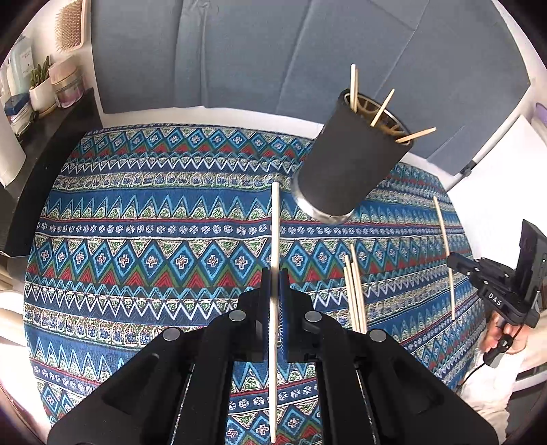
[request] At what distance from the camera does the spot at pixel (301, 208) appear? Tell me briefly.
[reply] Maybe 12.1 in.
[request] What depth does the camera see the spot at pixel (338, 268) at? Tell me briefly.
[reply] That's 10.9 in.
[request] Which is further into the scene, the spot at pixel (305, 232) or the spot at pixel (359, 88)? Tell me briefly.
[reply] Probably the spot at pixel (359, 88).
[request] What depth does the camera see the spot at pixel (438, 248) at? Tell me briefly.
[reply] The camera is 14.7 in from the spot at pixel (438, 248).
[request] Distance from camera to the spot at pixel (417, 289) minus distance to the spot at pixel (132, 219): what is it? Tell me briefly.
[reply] It's 2.8 in farther away.
